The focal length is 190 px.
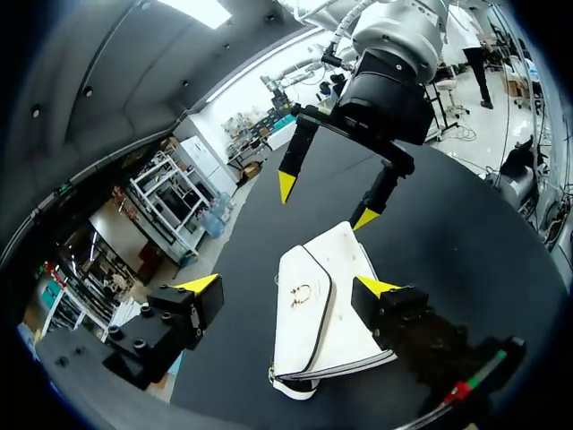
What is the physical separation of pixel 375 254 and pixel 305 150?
187mm

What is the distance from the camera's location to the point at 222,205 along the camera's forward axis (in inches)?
136.71

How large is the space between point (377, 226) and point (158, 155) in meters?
4.461

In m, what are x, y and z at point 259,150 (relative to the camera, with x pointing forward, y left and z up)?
(4.785, 0.716, 1.634)

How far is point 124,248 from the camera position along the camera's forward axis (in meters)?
3.535

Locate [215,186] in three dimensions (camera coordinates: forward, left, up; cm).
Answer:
(424.2, 168.0, 61.9)

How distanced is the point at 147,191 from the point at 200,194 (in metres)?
1.283

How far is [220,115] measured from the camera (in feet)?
16.719

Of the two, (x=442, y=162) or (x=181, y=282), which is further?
(x=181, y=282)

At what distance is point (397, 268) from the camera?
0.218m

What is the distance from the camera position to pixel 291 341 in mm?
167

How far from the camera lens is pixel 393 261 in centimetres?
23.1

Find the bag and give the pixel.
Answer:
[313,317]

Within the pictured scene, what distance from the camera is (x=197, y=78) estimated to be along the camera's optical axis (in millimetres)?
3980

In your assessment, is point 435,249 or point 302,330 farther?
point 435,249

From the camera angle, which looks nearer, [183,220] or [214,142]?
[183,220]

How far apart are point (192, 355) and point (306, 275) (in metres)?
0.333

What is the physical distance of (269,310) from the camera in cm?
29.8
